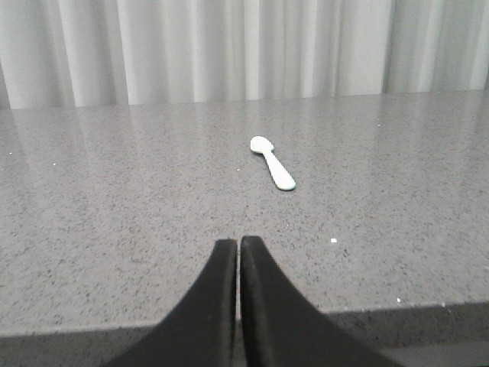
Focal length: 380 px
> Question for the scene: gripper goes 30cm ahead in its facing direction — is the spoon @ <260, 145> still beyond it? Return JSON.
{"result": true}
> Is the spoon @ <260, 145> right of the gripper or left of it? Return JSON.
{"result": "right"}
